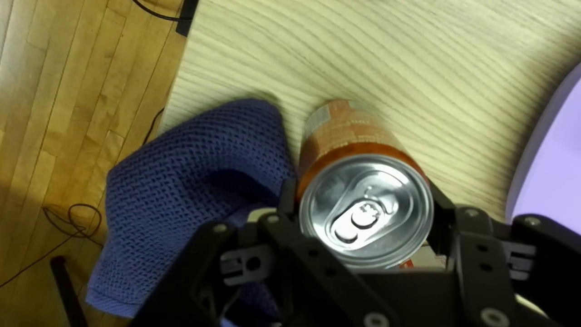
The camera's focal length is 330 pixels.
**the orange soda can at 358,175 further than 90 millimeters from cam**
Yes.

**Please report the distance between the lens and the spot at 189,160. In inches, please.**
~8.0 inches.

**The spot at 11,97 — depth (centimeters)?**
~97.4 centimeters.

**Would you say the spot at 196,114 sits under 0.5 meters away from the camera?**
Yes.

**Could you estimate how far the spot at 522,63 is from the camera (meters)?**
~0.207 meters.

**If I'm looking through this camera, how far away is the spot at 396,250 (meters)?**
~0.137 meters.

